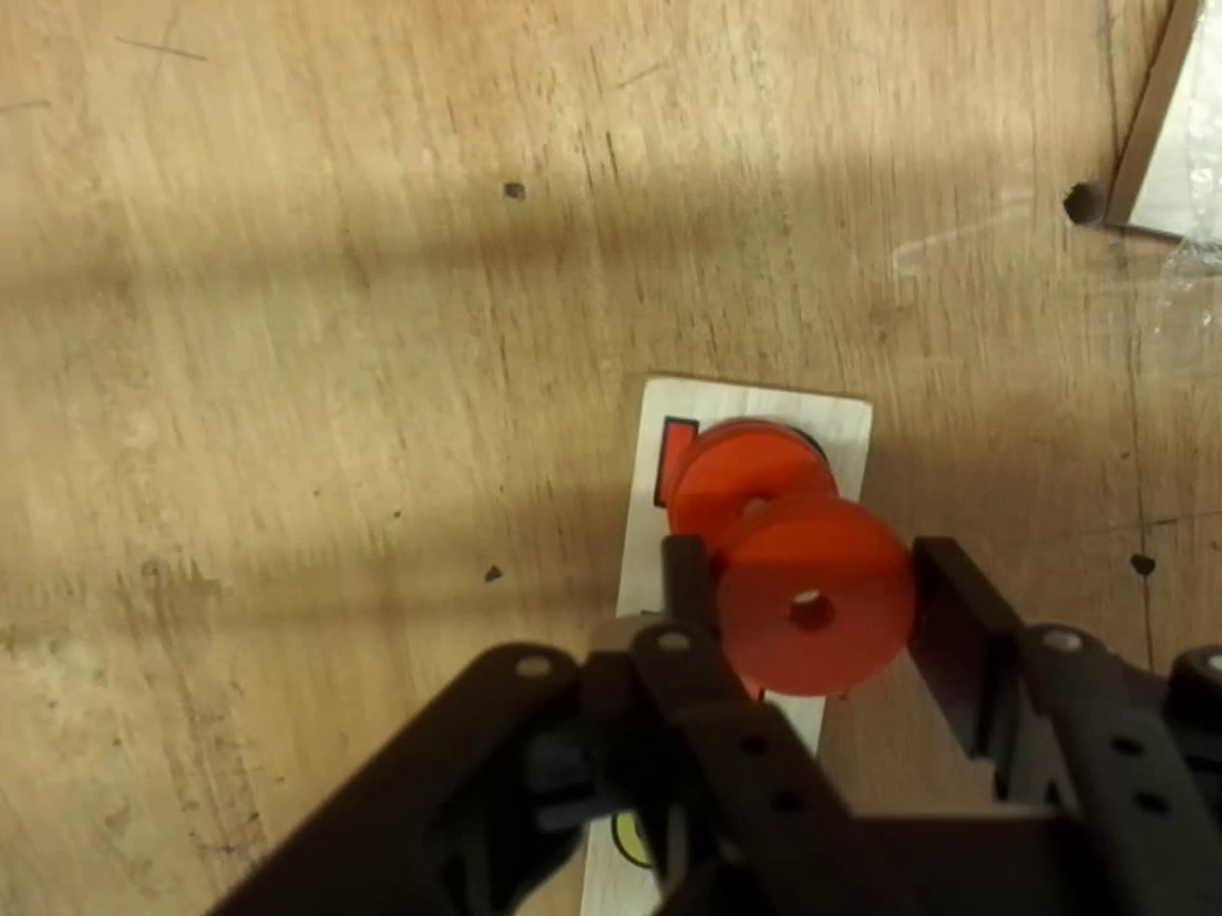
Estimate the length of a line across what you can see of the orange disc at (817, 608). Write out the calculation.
Actual size ≈ 3.5 cm
Edges: (803, 497), (828, 694)
Apparent size = sqrt((828 - 803)^2 + (694 - 497)^2) = 199 px
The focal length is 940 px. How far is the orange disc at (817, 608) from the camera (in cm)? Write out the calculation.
Distance from the camera = focal length * actual size / apparent size = 940 * 3.5 / 199 = 16.5 cm
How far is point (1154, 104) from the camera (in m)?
0.21
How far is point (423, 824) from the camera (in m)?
0.09
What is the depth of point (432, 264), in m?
0.22
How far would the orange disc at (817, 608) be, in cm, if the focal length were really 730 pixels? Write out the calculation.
Distance from the camera = focal length * actual size / apparent size = 730 * 3.5 / 199 = 12.8 cm
